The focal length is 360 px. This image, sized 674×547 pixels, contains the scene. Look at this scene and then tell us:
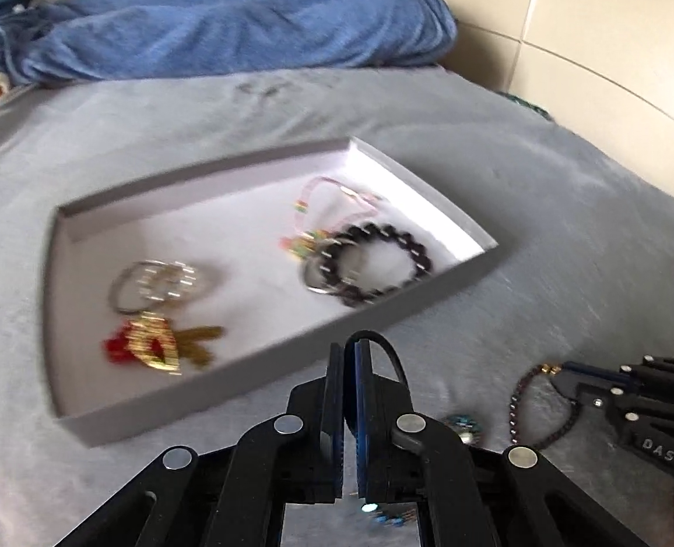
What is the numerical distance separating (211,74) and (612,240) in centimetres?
87.8

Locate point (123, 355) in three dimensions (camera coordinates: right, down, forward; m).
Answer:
(-0.118, 0.045, 0.170)

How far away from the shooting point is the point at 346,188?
323 millimetres

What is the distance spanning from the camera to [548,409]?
181 millimetres

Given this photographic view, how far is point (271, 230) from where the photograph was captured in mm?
276

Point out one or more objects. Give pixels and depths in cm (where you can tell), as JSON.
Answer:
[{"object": "blue blanket", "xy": [246, 16], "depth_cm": 72.1}, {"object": "pink cord necklace", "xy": [327, 202]}, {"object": "red-and-gold ornament", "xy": [153, 347], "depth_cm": 17.2}, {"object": "dark beaded bracelet", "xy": [374, 260]}, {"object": "shallow grey tray", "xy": [246, 367], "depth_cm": 15.8}]

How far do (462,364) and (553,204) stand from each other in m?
0.30

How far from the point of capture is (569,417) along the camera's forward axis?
176mm

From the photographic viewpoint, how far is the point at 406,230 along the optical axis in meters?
0.29

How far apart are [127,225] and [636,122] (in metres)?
1.42

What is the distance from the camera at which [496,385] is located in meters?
0.19

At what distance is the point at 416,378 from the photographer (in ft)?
0.64

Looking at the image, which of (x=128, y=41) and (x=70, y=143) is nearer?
(x=70, y=143)

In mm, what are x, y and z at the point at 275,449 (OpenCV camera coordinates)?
(-13, 37, 69)

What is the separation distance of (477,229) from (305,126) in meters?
0.31

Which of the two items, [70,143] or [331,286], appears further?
[70,143]

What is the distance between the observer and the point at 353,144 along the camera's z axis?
0.35 meters

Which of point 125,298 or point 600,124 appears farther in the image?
point 600,124
